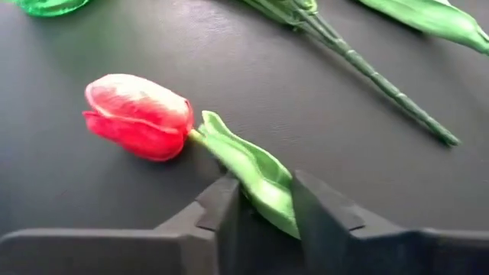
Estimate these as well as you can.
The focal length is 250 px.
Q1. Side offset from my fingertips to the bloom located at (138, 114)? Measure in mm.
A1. left 53 mm

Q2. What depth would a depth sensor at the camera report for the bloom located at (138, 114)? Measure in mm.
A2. 98 mm

